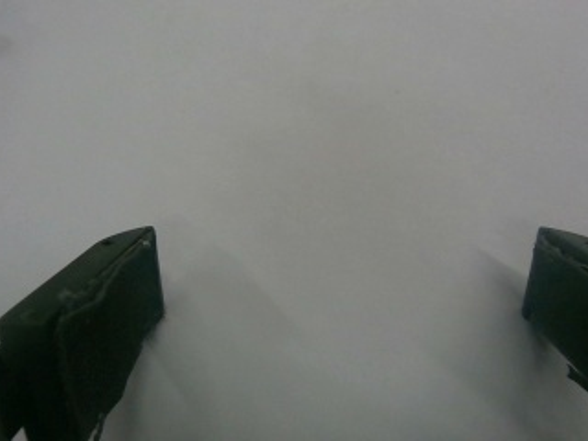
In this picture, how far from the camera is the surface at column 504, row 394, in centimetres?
8.7
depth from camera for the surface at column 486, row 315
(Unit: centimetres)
9.5
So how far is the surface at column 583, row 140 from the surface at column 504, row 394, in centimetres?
8.2
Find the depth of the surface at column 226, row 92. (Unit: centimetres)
13.2
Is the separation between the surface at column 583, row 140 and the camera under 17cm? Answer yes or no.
Yes.
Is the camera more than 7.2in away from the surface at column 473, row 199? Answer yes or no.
No.
